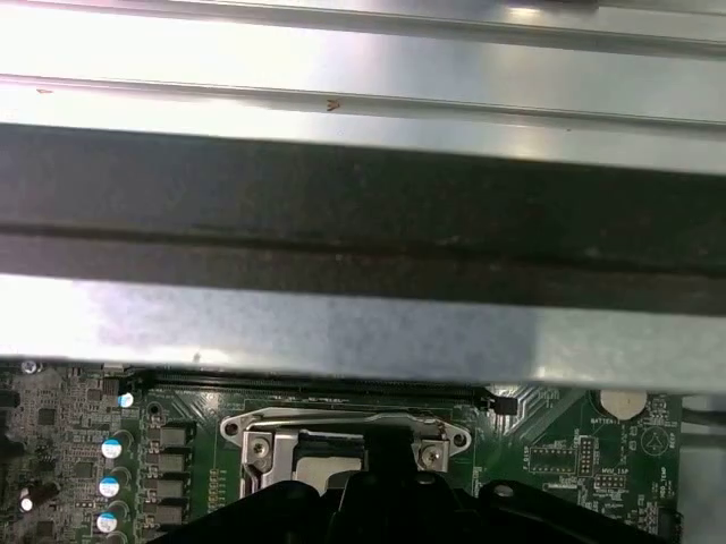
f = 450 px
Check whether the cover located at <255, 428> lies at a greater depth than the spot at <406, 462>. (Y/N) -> Y
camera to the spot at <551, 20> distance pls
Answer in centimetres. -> 21.5 centimetres
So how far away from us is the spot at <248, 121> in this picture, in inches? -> 8.4 inches
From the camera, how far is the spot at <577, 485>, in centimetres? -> 18.9 centimetres
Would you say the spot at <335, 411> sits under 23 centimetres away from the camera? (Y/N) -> Y
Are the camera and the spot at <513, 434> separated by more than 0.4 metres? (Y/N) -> N
